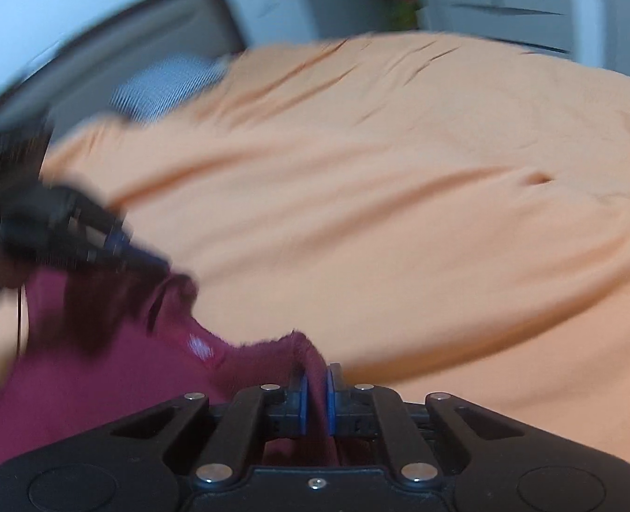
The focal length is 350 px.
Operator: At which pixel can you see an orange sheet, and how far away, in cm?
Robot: (430, 208), 23 centimeters
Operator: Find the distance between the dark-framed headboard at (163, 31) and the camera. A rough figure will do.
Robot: approximately 132 centimeters
